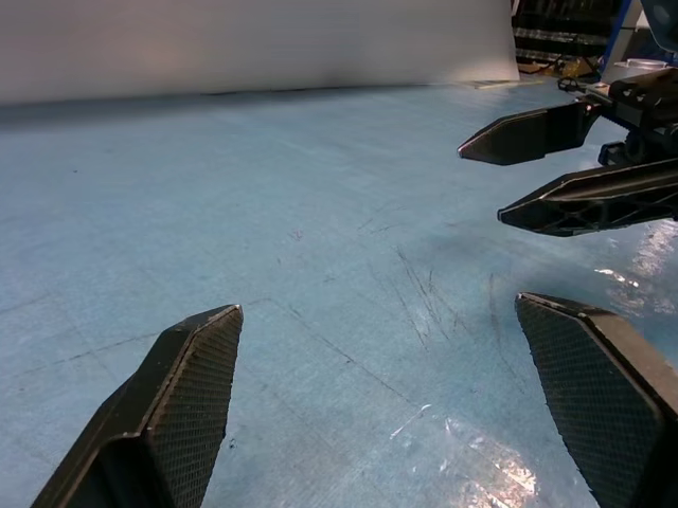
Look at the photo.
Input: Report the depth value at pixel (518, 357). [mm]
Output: Its depth is about 177 millimeters.
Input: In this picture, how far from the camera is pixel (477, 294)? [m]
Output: Its depth is about 0.215 meters.
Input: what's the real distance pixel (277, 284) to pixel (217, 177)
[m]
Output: Looks like 0.149 meters.
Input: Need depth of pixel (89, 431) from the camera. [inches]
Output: Roughly 2.4 inches.
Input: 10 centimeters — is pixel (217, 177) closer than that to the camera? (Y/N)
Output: N.
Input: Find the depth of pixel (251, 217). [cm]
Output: It's 26.6 centimeters away.
